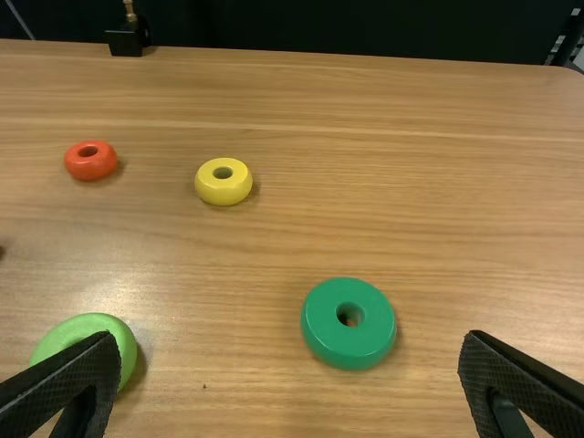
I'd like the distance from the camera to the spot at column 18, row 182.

31.4 centimeters

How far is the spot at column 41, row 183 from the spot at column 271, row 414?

28.0 centimeters

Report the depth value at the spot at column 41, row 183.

31.3 centimeters

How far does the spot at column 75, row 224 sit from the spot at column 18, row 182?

8.7 centimeters

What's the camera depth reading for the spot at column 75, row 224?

28.0 centimeters

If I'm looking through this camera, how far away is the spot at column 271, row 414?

18.8 centimeters

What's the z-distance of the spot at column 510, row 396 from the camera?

7.3 centimeters

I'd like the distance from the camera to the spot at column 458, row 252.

27.5 centimeters

